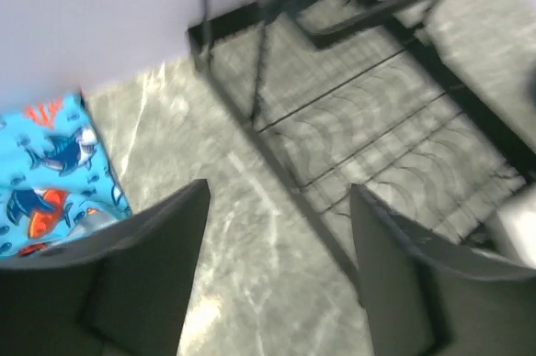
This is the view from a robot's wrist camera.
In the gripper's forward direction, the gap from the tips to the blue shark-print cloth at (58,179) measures 14.8 cm.
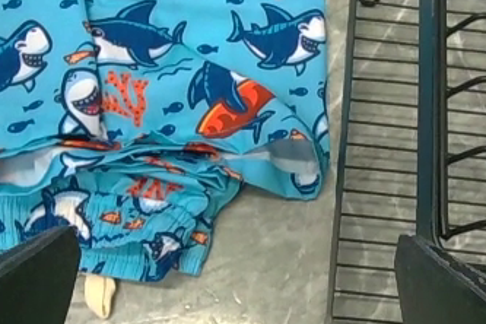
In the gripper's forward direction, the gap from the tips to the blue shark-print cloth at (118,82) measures 23.5 cm.
